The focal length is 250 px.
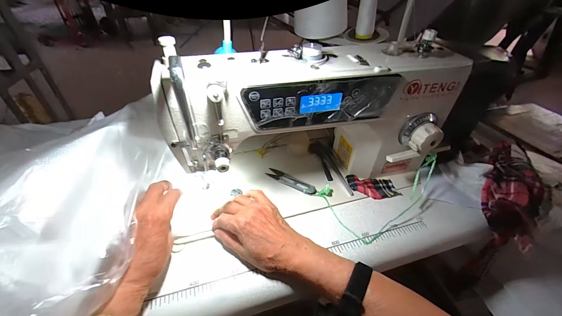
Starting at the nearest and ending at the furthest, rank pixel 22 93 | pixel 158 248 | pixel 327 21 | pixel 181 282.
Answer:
pixel 158 248 → pixel 181 282 → pixel 327 21 → pixel 22 93

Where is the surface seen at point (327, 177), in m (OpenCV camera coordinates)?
(0.086, 0.036, 0.459)

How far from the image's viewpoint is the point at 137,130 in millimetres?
353

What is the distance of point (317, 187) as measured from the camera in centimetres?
45.9

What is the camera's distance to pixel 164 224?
0.298 metres

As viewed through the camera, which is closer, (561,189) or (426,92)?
(426,92)

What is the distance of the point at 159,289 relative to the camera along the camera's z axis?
1.026ft

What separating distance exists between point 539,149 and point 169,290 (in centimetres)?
127.6

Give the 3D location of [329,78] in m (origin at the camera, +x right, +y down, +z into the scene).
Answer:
(0.059, -0.096, 0.305)

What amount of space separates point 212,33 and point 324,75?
2190 mm

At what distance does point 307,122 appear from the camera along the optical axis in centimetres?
33.5

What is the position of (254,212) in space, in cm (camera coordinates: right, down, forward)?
(-3.5, 7.4, 33.9)

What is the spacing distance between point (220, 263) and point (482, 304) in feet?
1.716

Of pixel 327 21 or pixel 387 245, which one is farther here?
pixel 327 21

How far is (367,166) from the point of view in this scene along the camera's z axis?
444mm

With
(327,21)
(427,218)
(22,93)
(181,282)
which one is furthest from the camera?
(22,93)

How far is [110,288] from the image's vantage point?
0.240 m

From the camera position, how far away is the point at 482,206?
1.316ft

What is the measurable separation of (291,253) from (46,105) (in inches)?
73.28

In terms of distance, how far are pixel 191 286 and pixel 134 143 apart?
20.2 cm

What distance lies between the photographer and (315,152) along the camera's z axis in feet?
1.686

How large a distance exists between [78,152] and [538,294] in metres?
0.753

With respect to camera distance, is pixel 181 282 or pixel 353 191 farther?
pixel 353 191
